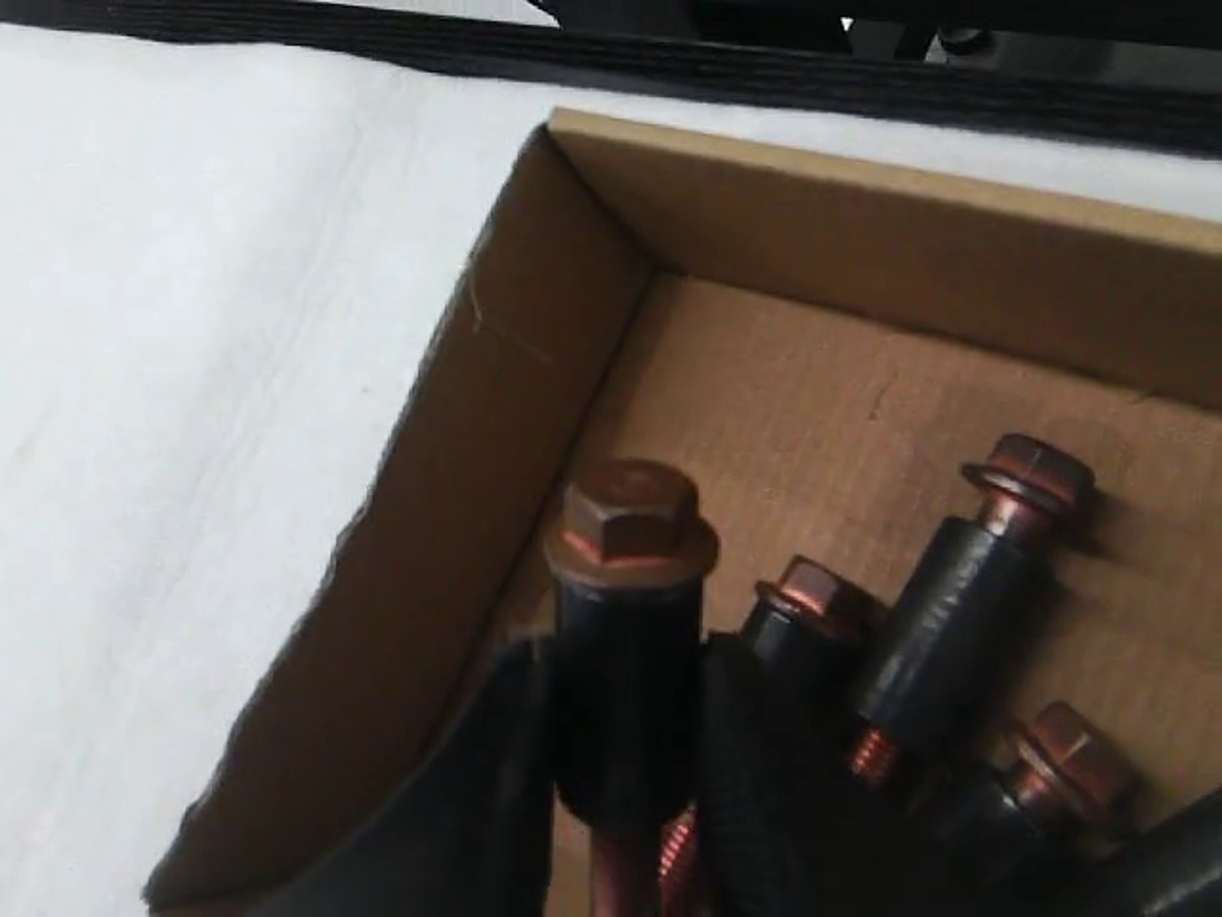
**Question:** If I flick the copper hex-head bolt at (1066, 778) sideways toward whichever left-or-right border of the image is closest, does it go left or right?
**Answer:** Right

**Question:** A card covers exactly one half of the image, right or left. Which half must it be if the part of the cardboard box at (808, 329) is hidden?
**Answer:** Right

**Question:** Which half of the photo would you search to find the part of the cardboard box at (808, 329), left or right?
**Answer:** Right

